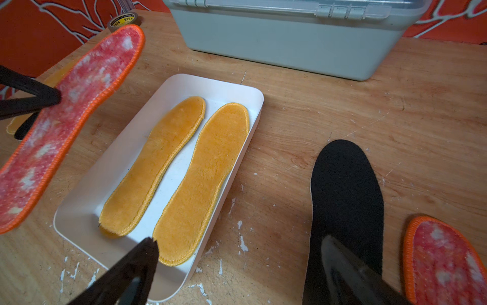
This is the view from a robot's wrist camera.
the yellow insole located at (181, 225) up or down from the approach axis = down
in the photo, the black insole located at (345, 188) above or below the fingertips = above
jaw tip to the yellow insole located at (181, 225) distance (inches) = 5.6
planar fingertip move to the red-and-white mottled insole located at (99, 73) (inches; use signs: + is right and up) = [-6.4, +2.8]
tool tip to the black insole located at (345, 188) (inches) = 7.1
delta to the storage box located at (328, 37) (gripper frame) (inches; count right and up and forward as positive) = [+5.4, +4.5, +9.7]
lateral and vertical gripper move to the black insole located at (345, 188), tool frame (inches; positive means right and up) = [+5.3, -2.0]
